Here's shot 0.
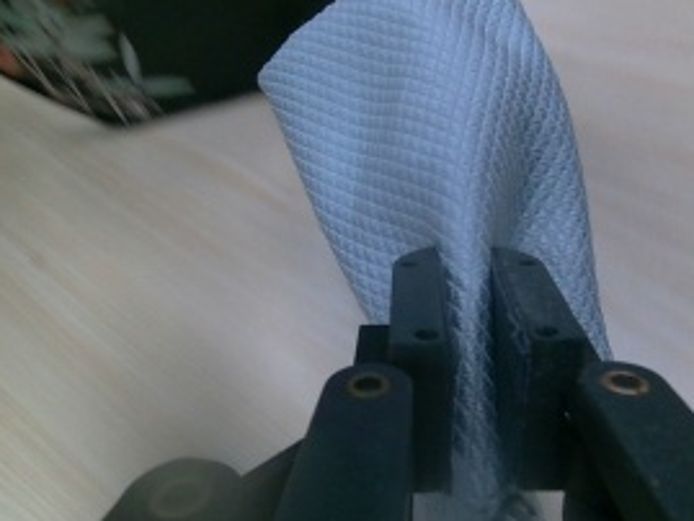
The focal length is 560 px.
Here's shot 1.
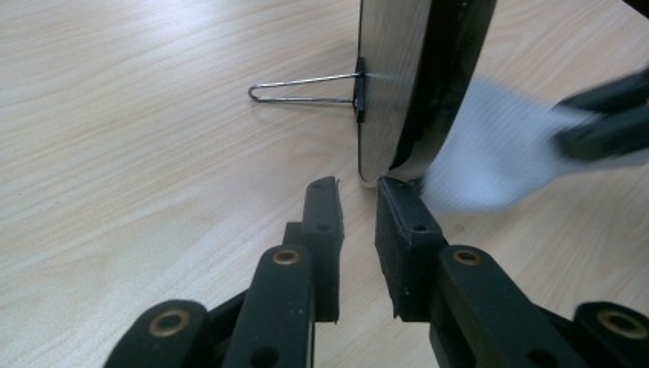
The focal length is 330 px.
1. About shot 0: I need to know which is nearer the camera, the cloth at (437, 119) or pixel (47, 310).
the cloth at (437, 119)
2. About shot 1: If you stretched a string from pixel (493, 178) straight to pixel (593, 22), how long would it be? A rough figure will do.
around 13 in
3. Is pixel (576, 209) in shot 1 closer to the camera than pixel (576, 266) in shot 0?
no
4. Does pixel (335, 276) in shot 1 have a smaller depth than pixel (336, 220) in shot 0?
yes
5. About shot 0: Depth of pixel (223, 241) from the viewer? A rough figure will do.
around 9 in
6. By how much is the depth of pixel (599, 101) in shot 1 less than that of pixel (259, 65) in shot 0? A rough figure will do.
4 in
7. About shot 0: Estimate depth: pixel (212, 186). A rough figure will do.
around 10 in
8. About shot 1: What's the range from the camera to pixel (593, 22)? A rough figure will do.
around 14 in
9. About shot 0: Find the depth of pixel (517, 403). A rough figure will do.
around 3 in
